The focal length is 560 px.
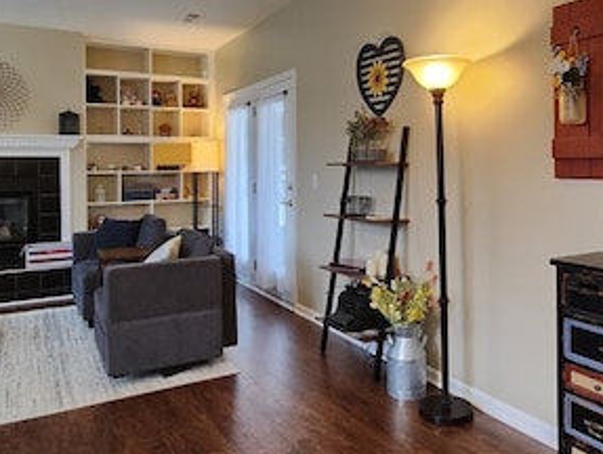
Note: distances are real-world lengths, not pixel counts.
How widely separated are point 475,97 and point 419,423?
1737 mm

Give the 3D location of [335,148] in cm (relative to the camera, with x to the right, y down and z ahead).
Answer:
(28, -65, 441)

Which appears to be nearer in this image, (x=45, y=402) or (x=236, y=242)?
(x=45, y=402)

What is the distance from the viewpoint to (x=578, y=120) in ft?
7.54

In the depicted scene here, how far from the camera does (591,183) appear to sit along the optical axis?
7.67 feet

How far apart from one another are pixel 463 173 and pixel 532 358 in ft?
3.38

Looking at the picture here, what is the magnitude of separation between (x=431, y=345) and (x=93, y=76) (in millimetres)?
5203

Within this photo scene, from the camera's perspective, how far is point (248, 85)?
19.5ft

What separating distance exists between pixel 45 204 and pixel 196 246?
294 cm

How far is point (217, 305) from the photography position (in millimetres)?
3900

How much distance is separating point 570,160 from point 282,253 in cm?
341

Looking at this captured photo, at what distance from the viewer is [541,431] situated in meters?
2.68

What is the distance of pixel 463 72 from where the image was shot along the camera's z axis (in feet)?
9.43

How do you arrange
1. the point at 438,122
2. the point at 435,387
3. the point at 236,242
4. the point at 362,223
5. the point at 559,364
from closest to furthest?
the point at 559,364 → the point at 438,122 → the point at 435,387 → the point at 362,223 → the point at 236,242

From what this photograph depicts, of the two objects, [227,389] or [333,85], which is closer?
[227,389]

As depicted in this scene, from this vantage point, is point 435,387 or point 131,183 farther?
point 131,183

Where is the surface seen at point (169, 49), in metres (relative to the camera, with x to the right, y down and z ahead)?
(-1.61, -2.24, 6.97)

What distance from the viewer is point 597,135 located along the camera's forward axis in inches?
89.0

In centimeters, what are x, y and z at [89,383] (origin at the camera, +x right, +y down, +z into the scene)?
(-127, 92, 371)

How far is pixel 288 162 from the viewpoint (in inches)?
204

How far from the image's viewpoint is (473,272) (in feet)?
10.0

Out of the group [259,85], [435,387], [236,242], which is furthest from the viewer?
[236,242]

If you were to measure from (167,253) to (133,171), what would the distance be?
10.5 ft
